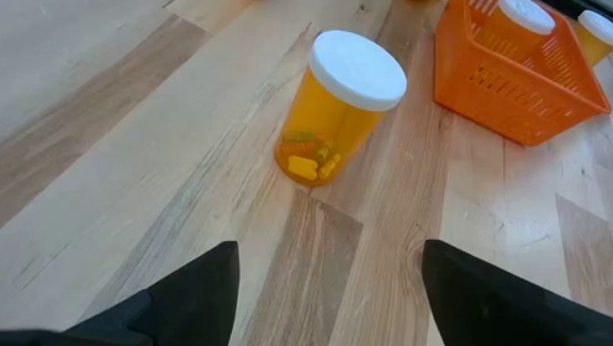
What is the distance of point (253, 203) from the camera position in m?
0.193

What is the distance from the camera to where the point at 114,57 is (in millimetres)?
219

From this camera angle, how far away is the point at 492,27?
0.321 metres

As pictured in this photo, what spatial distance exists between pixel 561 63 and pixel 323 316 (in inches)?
11.50

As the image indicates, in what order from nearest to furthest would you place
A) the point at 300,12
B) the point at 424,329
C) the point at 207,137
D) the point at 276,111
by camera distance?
the point at 424,329
the point at 207,137
the point at 276,111
the point at 300,12

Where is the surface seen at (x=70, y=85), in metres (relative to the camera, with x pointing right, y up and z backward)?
(-0.117, 0.043, -0.196)

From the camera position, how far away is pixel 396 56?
0.338 meters

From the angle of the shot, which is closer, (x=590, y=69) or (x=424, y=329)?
(x=424, y=329)

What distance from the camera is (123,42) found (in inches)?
9.04

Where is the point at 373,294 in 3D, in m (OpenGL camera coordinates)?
(0.031, -0.057, -0.185)

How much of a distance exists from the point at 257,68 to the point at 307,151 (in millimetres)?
90

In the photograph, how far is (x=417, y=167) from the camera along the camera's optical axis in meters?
0.256

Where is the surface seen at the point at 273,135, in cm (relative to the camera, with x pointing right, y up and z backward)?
(-1.9, 2.1, -22.6)

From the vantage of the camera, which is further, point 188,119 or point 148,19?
point 148,19

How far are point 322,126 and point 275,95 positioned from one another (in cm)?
7.5

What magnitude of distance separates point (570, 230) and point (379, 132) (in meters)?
0.149

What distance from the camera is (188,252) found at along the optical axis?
165 millimetres

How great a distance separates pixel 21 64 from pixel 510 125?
318 mm

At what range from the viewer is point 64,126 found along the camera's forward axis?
181 millimetres

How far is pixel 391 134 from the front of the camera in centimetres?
26.8

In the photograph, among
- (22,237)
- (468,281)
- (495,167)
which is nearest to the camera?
(468,281)

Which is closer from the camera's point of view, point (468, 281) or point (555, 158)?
point (468, 281)

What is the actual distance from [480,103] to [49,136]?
0.911ft
